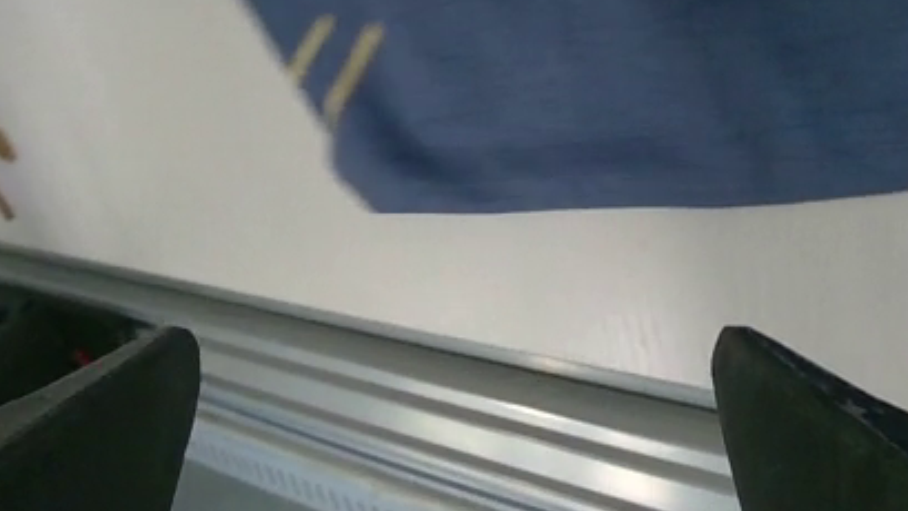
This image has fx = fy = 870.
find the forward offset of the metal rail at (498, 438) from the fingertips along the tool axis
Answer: About 9.4 cm
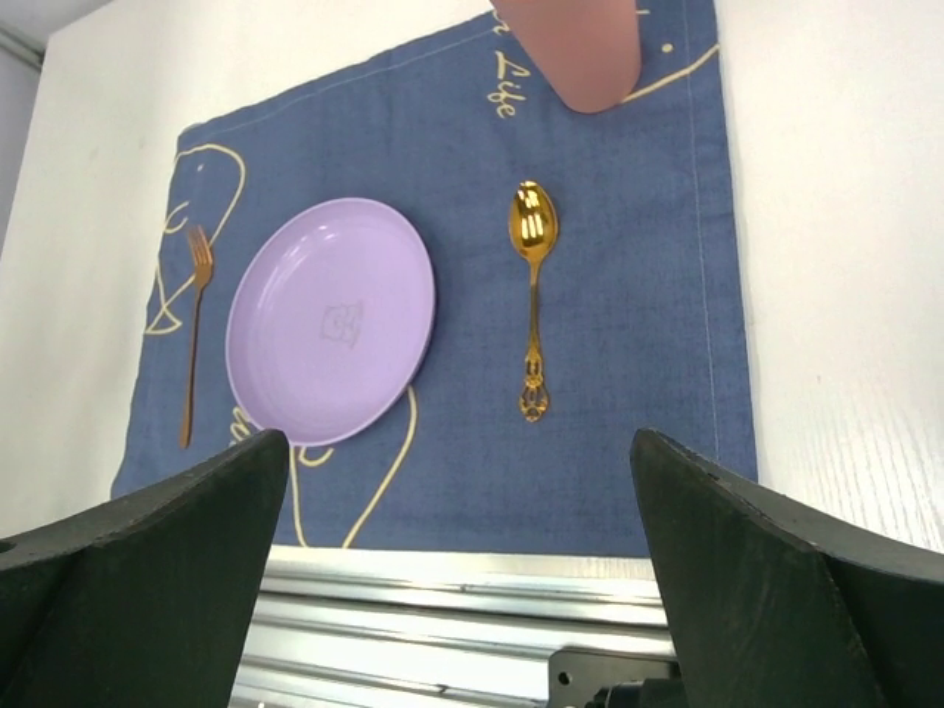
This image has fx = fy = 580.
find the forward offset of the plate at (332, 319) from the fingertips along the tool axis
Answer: About 24.6 cm
